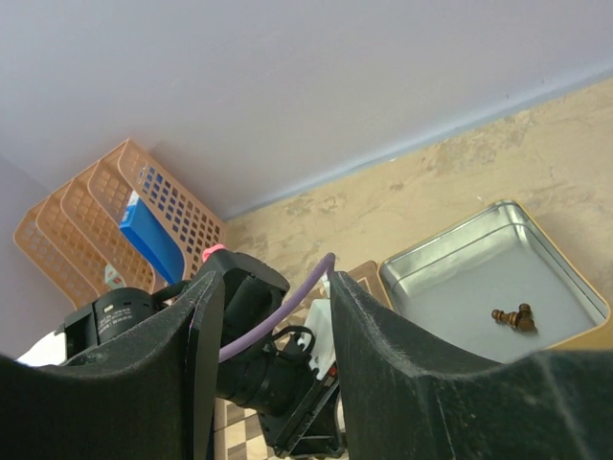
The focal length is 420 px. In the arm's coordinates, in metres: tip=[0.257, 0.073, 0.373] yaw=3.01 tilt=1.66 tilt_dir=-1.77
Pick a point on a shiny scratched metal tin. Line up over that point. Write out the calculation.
Shiny scratched metal tin: at (491, 265)
Where the gripper would land: below the image
Offset right in the image ≈ 0.059 m
Offset up in the image ≈ 0.231 m
Image right, in the arm's axes = (cos(yaw), sin(yaw)) = (cos(3.01), sin(3.01)) = (-0.991, 0.131)
Image up, in the arm's axes = (-sin(yaw), cos(yaw)) = (-0.131, -0.991)
Move = offset right × image right + offset up × image up = 0.059 × (-0.991, 0.131) + 0.231 × (-0.131, -0.991) = (-0.089, -0.221) m
Target = tip + move = (0.257, 0.073) + (-0.089, -0.221) = (0.168, -0.148) m
Distance to move = √((-0.089)² + (-0.221)²) = 0.238 m
Lined up to begin with (within 0.02 m)? 0.238 ≥ 0.02, so no
